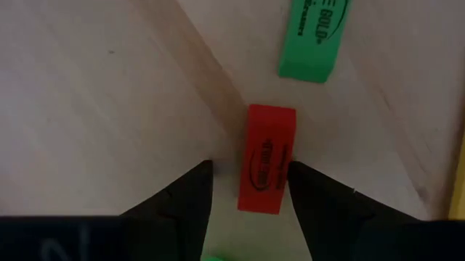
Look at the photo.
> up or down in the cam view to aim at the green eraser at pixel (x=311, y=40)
Needs to go up.
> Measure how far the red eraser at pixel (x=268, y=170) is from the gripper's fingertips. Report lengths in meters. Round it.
Around 0.01 m to the red eraser at pixel (x=268, y=170).
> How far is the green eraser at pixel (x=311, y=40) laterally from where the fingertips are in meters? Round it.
0.02 m to the right, approximately.
